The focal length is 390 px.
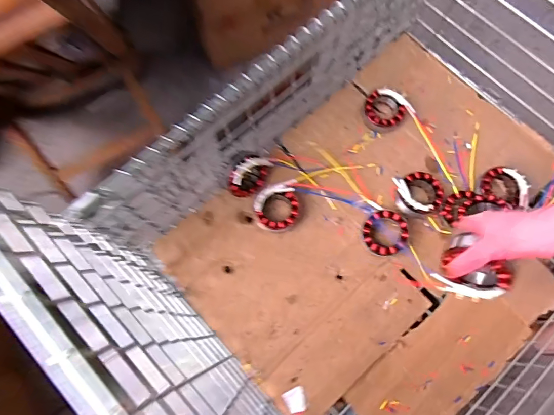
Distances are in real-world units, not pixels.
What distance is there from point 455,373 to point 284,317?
310mm

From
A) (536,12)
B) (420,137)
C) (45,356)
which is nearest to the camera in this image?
(45,356)

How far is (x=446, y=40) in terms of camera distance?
0.820 meters

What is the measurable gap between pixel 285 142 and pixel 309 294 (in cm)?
30.4

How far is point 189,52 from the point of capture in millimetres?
1046

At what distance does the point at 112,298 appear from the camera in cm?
40.0

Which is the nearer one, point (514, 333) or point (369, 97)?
point (514, 333)

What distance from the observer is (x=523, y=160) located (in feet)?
2.588

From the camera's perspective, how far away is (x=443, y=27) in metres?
0.806

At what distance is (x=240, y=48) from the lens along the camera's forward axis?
981 millimetres

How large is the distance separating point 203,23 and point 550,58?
0.672 metres

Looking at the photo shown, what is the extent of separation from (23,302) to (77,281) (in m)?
0.107

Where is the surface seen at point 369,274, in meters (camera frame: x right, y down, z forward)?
(0.174, 0.125, 0.736)

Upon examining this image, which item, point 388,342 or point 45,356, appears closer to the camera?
point 45,356

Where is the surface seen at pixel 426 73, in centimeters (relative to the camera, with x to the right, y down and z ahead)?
(32.3, -29.1, 85.2)

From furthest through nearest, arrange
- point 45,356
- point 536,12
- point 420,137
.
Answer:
point 420,137, point 536,12, point 45,356

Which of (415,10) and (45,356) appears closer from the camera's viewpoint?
(45,356)

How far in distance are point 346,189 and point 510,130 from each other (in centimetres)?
36.6

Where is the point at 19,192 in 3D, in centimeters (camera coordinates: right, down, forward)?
(-57.5, -3.5, 87.9)

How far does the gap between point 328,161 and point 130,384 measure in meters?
0.597

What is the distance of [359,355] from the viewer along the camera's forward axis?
0.691 m

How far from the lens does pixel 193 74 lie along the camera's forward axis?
104.1 centimetres

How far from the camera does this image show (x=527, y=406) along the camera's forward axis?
53.1 cm
